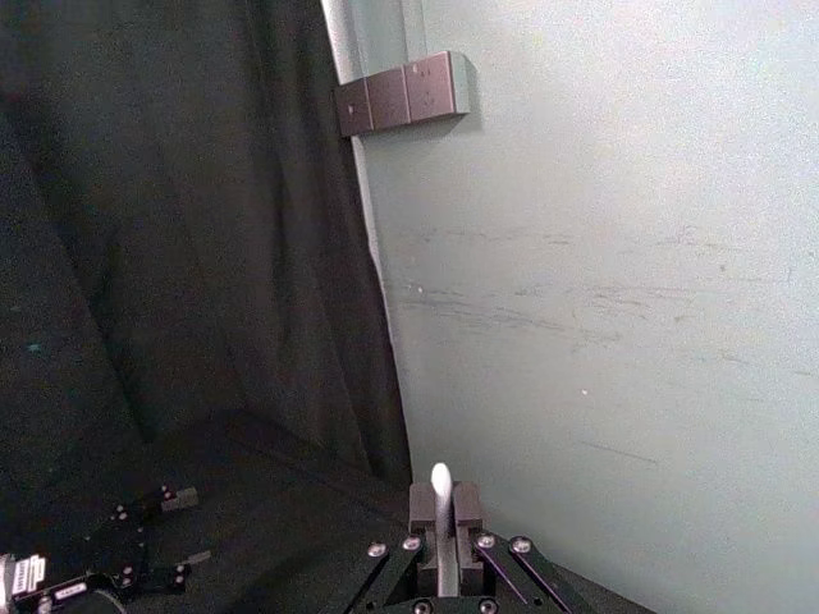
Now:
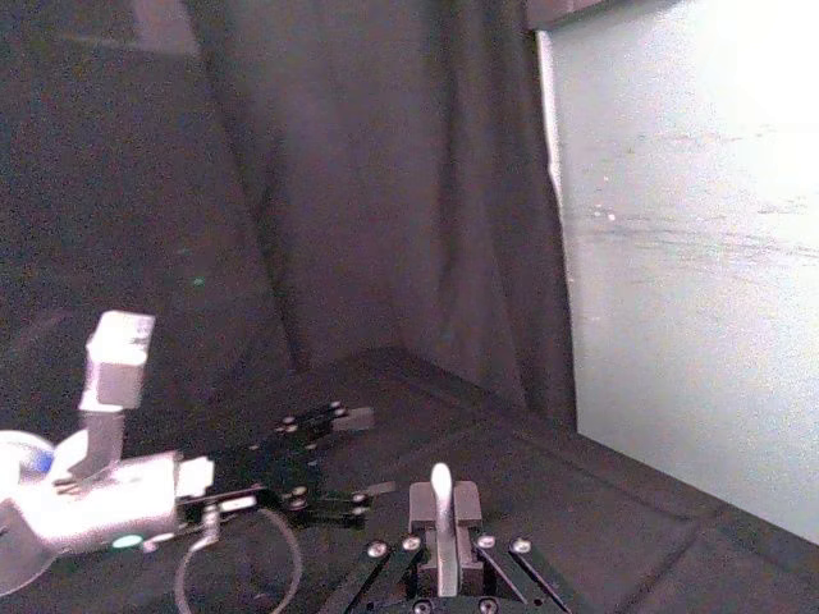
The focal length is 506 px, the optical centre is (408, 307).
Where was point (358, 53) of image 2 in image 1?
[190, 153]
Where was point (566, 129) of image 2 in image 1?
[380, 216]
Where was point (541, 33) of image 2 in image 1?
[355, 140]
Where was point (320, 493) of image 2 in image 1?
[147, 569]
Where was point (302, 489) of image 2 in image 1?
[129, 569]
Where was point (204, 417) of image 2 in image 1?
[42, 501]
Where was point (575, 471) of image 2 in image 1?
[375, 516]
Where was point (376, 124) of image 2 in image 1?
[211, 214]
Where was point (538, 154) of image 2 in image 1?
[359, 236]
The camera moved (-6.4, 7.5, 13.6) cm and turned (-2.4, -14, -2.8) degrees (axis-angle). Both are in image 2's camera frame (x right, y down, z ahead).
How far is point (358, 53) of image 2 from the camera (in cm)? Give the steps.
Same point in image 1: (190, 153)
Lens distortion: small
With the camera's turn undone = (190, 153) rotated by (2.4, 14, 2.8) degrees = (331, 134)
Shift in y = 134 - 53 = 81 px
Pixels from centre = 134 - 307 = -173 px
Depth = (focal length · move down - pixels from centre · move ahead) / shift = (506 · 7.5 - (-173) · 13.6) / 81 = (3795 - (-2352.8)) / 81 = 6147.8 / 81 = 75.9 cm
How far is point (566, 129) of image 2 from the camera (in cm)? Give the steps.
Same point in image 1: (380, 216)
Lens distortion: small
With the camera's turn undone = (380, 216) rotated by (2.4, 14, 2.8) degrees = (510, 194)
Shift in y = 194 - 129 = 65 px
Pixels from centre = 194 - 307 = -113 px
Depth = (focal length · move down - pixels from centre · move ahead) / shift = (506 · 7.5 - (-113) · 13.6) / 65 = (3795 - (-1536.8)) / 65 = 5331.8 / 65 = 82.0 cm
